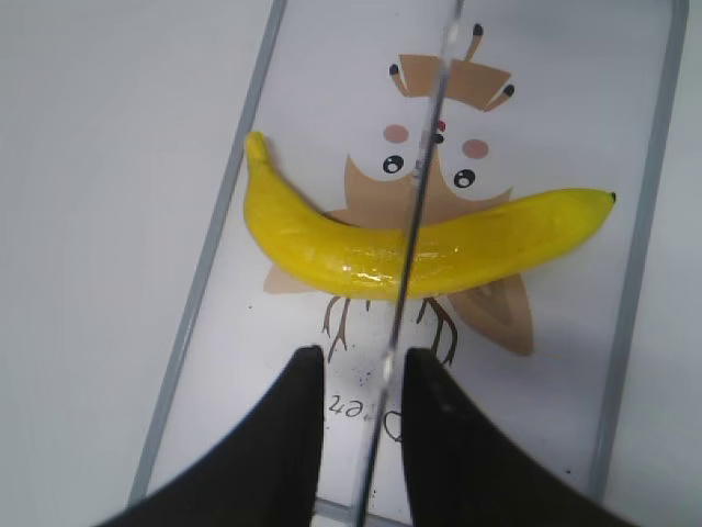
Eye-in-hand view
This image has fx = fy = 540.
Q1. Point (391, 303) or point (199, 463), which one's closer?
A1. Point (199, 463).

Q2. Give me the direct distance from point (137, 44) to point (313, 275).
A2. 18.4 cm.

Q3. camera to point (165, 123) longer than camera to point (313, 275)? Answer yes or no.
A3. Yes.

